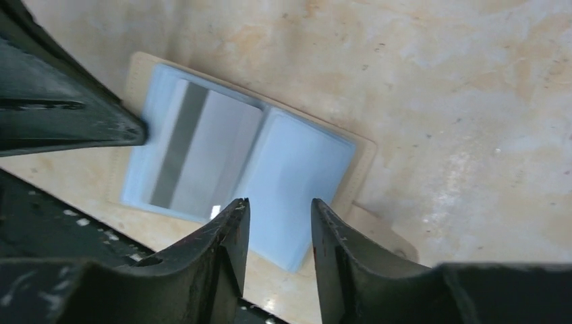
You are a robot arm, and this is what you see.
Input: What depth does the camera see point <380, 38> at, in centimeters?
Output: 17.0 cm
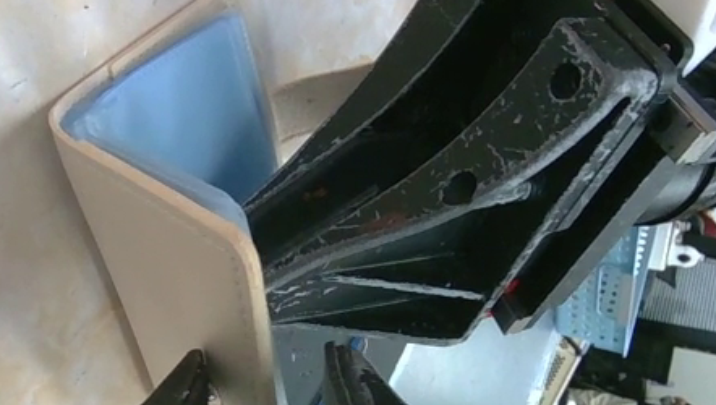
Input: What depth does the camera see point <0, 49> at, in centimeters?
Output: 14.7 cm
